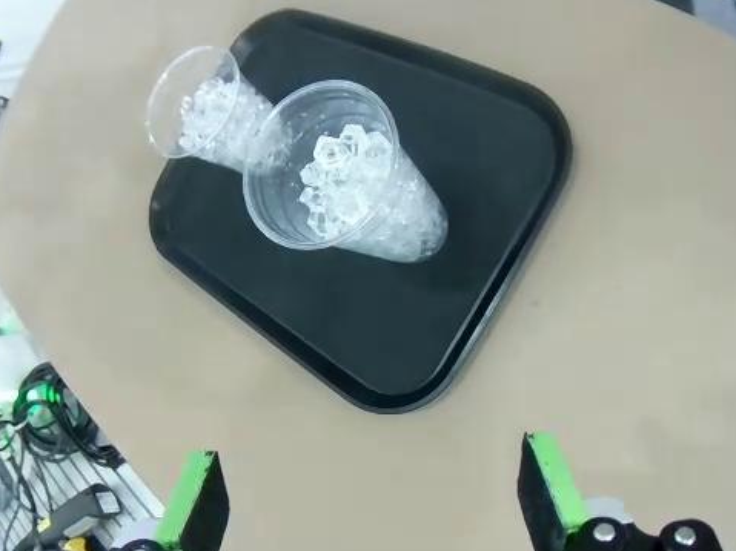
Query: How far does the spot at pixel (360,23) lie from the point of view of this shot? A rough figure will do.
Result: 473 mm
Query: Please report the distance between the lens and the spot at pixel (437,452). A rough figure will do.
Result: 381 mm
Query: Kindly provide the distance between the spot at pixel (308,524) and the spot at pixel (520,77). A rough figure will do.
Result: 385 mm
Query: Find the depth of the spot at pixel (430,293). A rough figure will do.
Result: 403 mm
